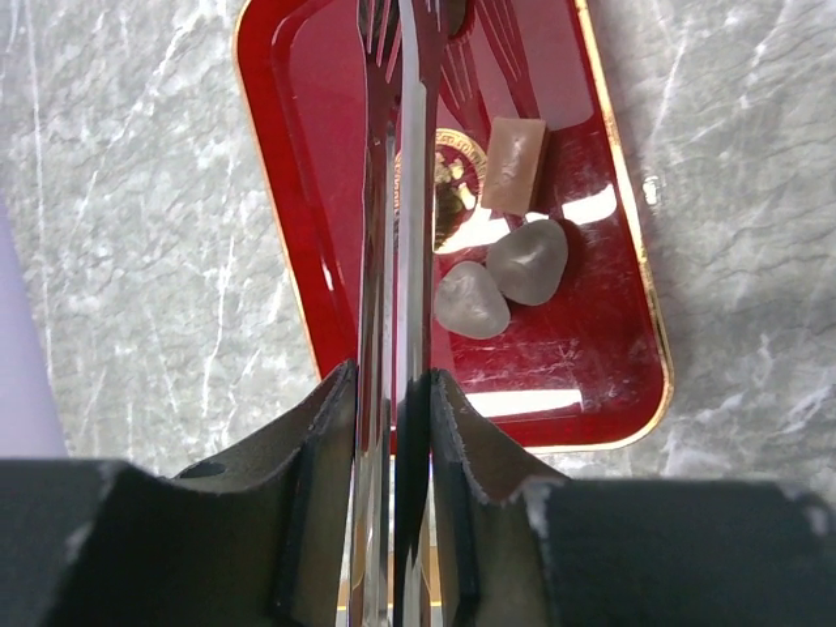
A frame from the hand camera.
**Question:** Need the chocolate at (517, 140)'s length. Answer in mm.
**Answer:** Approximately 35 millimetres.

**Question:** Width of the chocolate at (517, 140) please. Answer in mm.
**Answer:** Approximately 21 millimetres.

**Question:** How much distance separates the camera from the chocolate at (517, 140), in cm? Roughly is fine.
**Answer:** Approximately 20 centimetres.

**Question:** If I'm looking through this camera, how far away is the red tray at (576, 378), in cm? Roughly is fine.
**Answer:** Approximately 22 centimetres.

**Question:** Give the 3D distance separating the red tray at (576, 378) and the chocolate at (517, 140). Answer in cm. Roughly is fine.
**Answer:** Approximately 10 centimetres.

